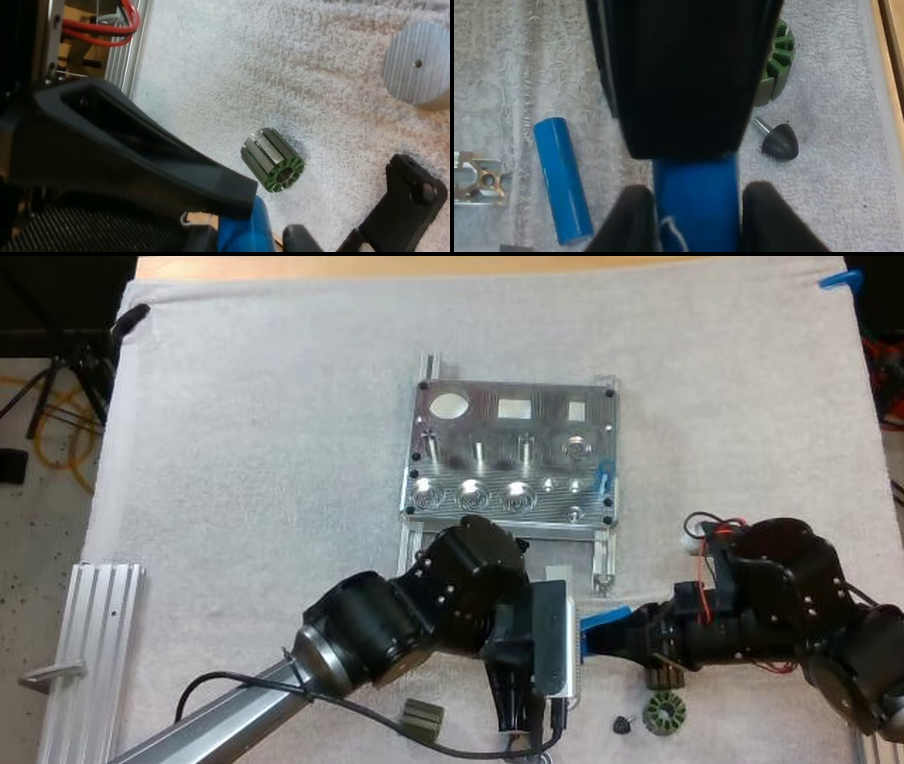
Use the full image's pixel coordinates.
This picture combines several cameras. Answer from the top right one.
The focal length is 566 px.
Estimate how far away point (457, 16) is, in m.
0.35
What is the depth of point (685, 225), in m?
0.09
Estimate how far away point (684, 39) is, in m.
0.09
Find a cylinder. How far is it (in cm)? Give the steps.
Location: (694, 193)
Endpoints: (656, 213), (739, 209)
Size in pixels = √((739 − 656)² + (213 − 209)²) = 83 px
Real size ≈ 1.4 cm
Distance from the camera = focal length × real size / size in pixels = 566 × 1.4 / 83 = 9.5 cm
